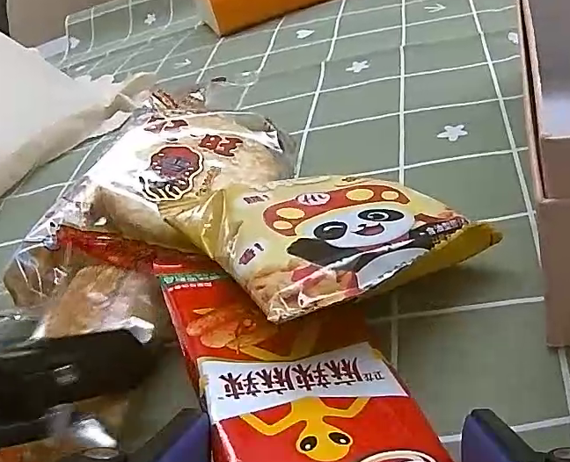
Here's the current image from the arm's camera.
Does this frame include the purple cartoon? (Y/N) N.
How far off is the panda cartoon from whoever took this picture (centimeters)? 19.5 cm.
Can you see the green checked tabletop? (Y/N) Y.
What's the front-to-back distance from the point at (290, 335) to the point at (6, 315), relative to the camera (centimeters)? 9.8 cm.
